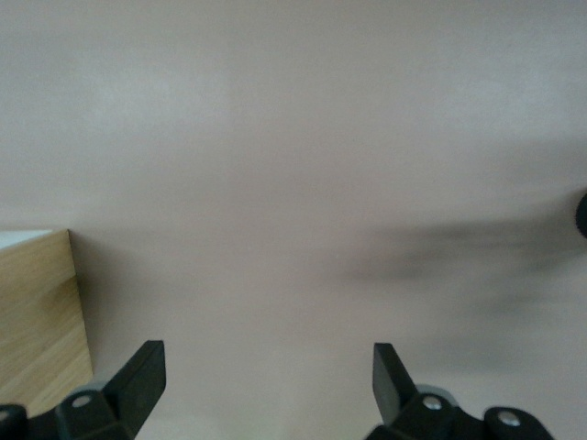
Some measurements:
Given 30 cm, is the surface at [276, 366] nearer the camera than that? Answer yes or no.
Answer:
no
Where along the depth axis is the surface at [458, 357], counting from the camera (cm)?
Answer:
56.8 cm, roughly.
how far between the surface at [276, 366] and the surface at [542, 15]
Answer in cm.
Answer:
Roughly 62.9 cm in a straight line.
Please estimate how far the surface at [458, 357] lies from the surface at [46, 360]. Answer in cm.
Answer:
Around 61.8 cm, point to point.
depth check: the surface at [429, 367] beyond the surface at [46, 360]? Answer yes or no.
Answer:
yes
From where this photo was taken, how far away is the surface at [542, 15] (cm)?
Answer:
45.8 cm from the camera.
